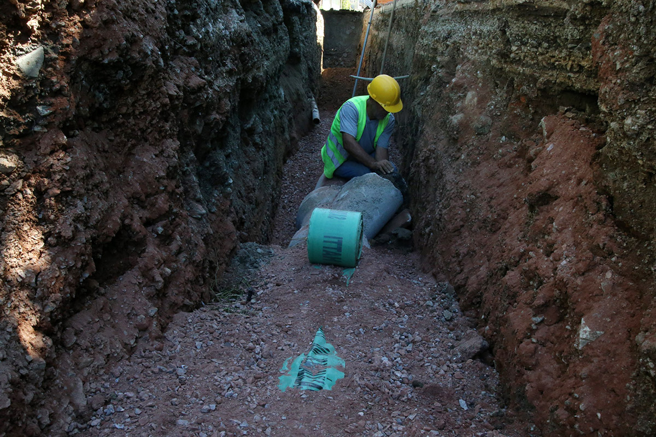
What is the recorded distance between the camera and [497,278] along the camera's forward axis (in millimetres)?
2746

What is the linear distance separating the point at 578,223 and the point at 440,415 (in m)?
1.18

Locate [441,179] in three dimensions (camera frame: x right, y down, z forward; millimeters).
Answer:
(1062, -364, 4129)

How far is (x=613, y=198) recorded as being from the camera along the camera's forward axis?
207 centimetres

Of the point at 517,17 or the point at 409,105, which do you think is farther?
the point at 409,105

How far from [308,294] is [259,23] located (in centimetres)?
378

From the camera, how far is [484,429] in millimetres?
2115

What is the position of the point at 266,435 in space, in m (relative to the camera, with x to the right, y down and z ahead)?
(-0.28, 0.99, 2.02)

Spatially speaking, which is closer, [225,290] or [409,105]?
[225,290]

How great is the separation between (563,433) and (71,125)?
2685 mm

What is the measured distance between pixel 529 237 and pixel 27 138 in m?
2.63

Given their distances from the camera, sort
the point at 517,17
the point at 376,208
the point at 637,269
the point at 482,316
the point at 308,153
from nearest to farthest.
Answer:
the point at 637,269 < the point at 482,316 < the point at 517,17 < the point at 376,208 < the point at 308,153

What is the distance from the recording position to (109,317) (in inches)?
91.5

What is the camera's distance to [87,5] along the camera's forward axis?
2275 millimetres

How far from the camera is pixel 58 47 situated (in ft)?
6.91

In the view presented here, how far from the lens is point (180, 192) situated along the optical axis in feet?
10.0

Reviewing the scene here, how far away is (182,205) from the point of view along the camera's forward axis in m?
3.07

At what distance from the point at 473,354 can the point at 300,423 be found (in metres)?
1.10

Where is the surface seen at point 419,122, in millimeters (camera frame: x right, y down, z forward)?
(1136, -1205, 5531)

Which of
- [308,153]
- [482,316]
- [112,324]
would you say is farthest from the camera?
[308,153]

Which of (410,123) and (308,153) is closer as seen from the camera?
(410,123)

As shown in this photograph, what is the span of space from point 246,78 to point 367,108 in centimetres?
182

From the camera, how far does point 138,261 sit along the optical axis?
8.59ft
